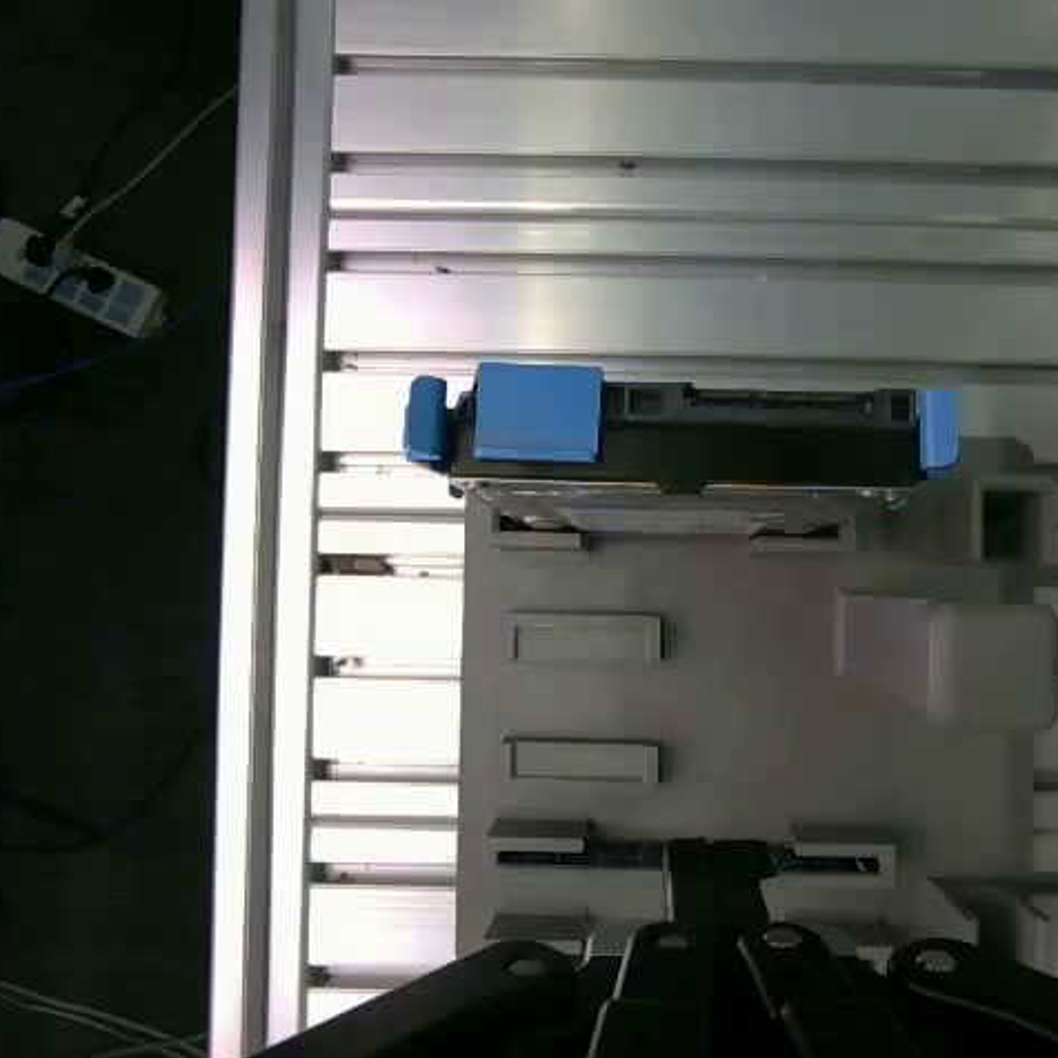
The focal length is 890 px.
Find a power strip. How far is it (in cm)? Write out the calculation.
Location: (130, 305)
Edges: (63, 306), (87, 256)
Apparent span = √((87 - 63)² + (306 - 256)²) = 55 px
True span ≈ 7.4 cm
Depth = focal length × true span / apparent span = 890 × 7.4 / 55 = 119.7 cm
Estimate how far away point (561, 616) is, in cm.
32.4
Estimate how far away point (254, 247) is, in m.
0.35
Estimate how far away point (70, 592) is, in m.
1.17
